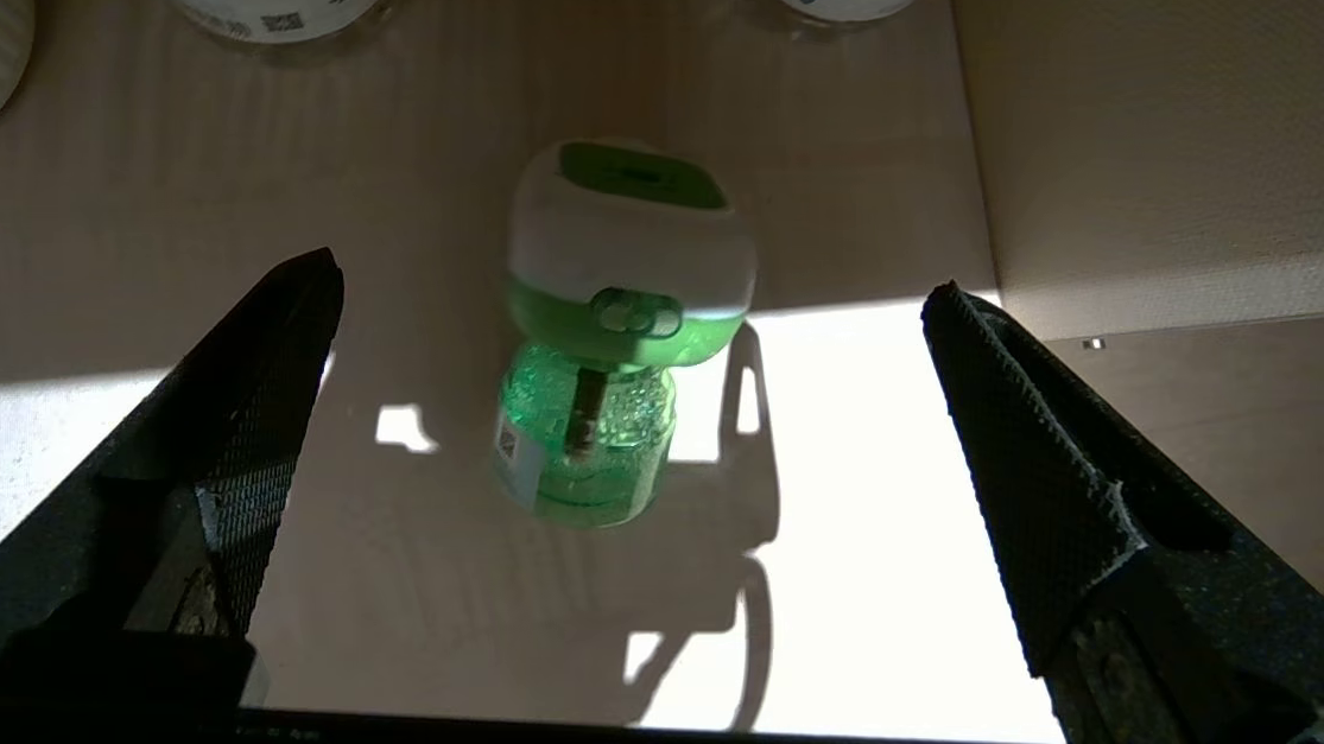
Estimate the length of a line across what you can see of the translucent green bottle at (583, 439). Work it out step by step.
True size ≈ 4.1 cm
Opposite edges: (498, 423), (666, 456)
Size in the image = √((666 - 498)² + (456 - 423)²) = 171 px
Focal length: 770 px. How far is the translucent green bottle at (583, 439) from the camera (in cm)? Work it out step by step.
Depth = focal length · true size / size in the image = 770 · 4.1 / 171 = 18.5 cm
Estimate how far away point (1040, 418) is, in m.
0.09
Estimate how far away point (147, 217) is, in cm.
22.1
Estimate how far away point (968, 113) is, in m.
0.25
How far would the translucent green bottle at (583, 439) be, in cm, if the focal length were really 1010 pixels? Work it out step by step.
Depth = focal length · true size / size in the image = 1010 · 4.1 / 171 = 24.2 cm
